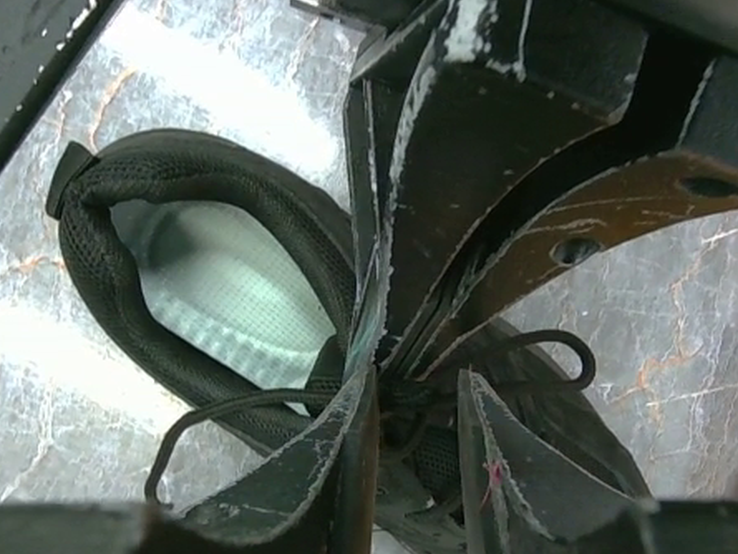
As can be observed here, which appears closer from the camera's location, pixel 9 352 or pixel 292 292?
pixel 292 292

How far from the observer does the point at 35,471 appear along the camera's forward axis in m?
0.276

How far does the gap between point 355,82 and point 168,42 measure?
176 millimetres

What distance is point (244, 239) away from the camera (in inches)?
9.43

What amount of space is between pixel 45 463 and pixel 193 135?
0.149m

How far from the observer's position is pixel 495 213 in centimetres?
11.1

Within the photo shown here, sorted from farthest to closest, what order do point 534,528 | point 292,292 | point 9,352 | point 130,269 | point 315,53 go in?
1. point 315,53
2. point 9,352
3. point 292,292
4. point 130,269
5. point 534,528

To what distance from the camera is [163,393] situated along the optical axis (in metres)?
0.284

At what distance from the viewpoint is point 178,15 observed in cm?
29.5

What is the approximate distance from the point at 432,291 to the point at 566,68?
0.063 metres

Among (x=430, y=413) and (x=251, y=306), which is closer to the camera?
(x=430, y=413)

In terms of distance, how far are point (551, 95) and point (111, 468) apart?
0.872ft

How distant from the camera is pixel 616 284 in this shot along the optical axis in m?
0.315

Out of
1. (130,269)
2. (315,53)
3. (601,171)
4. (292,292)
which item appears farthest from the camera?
(315,53)

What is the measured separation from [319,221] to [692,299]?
0.707 ft

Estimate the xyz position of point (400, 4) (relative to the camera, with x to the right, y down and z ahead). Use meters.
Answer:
(0.005, -0.039, 0.095)

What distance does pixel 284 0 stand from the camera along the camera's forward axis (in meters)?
0.302

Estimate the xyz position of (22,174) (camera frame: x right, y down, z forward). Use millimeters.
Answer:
(-143, -42, 283)

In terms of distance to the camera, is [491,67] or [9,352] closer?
[491,67]

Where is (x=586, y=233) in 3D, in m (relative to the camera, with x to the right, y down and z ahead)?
(0.036, -0.007, 0.105)

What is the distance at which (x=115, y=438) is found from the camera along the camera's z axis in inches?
11.04

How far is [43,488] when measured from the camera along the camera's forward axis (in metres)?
0.276

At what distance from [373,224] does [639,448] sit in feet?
0.743
